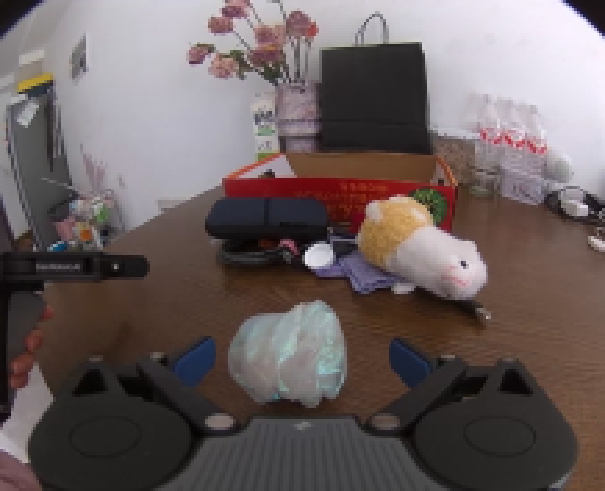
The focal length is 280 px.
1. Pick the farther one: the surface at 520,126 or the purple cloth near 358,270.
surface at 520,126
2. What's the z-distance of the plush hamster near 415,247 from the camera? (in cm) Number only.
21.1
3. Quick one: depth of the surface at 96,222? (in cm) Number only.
138.6
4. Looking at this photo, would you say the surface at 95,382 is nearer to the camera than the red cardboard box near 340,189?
yep
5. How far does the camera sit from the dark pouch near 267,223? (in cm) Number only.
30.3
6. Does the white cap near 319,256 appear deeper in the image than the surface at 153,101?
nope
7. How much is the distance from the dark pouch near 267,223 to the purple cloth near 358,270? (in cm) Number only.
11.3
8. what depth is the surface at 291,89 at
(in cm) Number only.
59.3
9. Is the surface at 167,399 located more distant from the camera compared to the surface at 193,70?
nope
